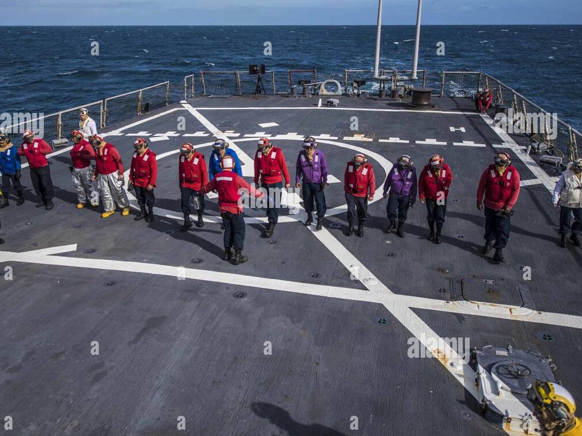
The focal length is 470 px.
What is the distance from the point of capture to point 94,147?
38.5ft

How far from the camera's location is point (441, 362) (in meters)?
7.13

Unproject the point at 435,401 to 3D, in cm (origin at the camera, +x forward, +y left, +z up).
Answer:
(638, -193, -247)

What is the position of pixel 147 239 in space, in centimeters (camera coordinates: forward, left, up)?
(1115, 346, -51)

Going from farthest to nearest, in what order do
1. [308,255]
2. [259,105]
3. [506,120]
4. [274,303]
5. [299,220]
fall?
[259,105] > [506,120] > [299,220] > [308,255] > [274,303]

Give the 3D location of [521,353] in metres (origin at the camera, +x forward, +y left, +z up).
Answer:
(7.11, -3.40, -2.01)

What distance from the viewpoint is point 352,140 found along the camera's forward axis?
19.7 m

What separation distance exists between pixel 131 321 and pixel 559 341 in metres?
7.05

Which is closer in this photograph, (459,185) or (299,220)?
(299,220)

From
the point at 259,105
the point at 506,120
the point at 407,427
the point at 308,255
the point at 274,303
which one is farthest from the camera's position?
the point at 259,105

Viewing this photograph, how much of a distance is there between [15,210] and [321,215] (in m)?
8.59

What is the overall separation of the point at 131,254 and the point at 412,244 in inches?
253

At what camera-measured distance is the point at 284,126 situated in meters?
22.3

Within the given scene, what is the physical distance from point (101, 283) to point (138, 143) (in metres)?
3.66

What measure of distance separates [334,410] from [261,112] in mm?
21614

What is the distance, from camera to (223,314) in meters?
8.26

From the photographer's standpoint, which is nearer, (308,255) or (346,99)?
(308,255)

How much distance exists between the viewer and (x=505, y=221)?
9967mm

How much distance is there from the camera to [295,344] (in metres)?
7.49

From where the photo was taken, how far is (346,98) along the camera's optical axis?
29762mm

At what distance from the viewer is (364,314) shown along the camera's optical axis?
830cm

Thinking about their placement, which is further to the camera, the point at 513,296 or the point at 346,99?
the point at 346,99

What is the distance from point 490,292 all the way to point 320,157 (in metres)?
4.60
